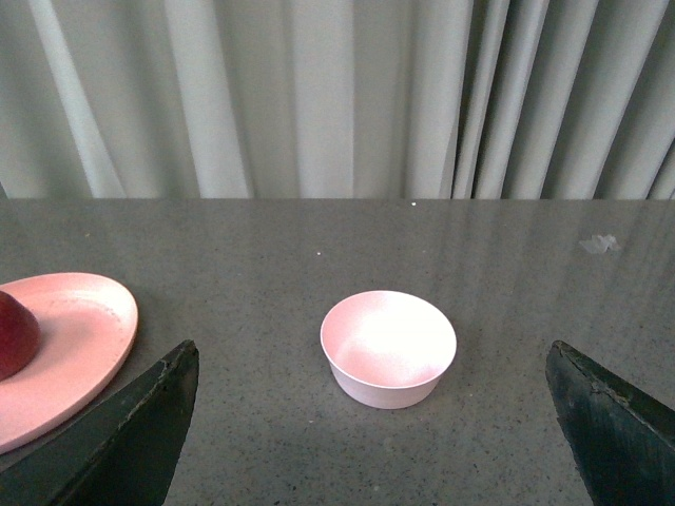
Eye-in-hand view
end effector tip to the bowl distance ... 33.3 cm
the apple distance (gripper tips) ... 41.7 cm
